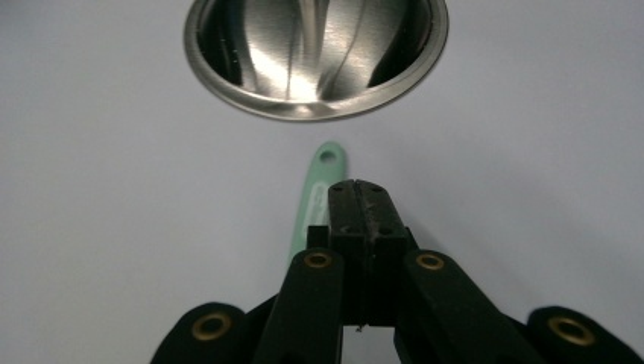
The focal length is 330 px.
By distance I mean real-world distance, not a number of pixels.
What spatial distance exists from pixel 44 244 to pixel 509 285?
0.189 m

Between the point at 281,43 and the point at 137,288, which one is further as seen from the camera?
the point at 281,43

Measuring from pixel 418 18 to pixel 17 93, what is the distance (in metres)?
0.224

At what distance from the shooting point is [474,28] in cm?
18.1

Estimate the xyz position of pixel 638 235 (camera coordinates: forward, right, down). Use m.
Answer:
(0.127, 0.123, 0.021)

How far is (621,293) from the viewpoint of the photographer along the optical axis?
11.8 centimetres

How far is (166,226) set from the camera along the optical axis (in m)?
0.140

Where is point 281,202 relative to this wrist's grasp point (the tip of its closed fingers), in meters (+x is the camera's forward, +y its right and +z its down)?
(0.029, -0.026, 0.002)

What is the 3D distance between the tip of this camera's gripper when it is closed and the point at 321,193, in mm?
23

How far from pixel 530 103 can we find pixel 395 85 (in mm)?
64

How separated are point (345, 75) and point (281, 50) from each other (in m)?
0.037

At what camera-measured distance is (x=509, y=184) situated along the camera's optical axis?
0.457 feet

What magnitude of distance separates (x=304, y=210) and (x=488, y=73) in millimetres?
117

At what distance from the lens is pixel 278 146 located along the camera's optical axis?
0.154 metres

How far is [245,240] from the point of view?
13.5 centimetres

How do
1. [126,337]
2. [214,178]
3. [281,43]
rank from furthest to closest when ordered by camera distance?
[281,43] → [214,178] → [126,337]

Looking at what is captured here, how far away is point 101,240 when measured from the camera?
13.9 cm

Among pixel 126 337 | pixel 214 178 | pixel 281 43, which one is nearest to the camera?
pixel 126 337

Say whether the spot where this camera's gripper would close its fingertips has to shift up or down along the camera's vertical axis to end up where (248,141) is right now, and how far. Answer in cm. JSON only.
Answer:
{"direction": "up", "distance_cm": 2.5}

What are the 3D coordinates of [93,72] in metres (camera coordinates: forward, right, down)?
(0.183, -0.127, -0.061)

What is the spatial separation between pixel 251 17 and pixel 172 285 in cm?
14.5

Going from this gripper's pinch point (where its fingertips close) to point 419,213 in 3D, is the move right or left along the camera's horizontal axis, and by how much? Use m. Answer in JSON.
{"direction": "right", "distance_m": 0.032}

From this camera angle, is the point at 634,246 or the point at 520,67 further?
the point at 520,67

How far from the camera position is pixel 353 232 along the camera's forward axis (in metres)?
0.075

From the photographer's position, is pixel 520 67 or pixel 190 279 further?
pixel 520 67

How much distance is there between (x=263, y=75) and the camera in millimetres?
170

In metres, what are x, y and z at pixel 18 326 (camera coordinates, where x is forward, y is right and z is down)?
(0.126, -0.116, 0.056)
